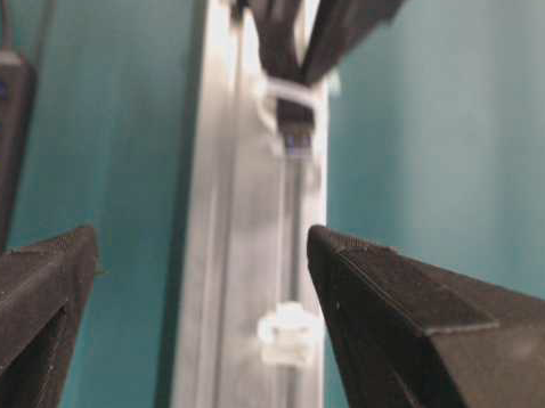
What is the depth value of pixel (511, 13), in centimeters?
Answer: 40.0
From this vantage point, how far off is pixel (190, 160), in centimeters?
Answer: 35.6
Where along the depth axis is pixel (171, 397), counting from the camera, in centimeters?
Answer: 29.5
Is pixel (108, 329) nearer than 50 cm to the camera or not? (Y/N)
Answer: Y
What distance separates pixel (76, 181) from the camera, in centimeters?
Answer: 34.8
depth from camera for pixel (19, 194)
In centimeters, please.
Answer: 34.4
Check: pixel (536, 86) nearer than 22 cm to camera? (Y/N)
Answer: N
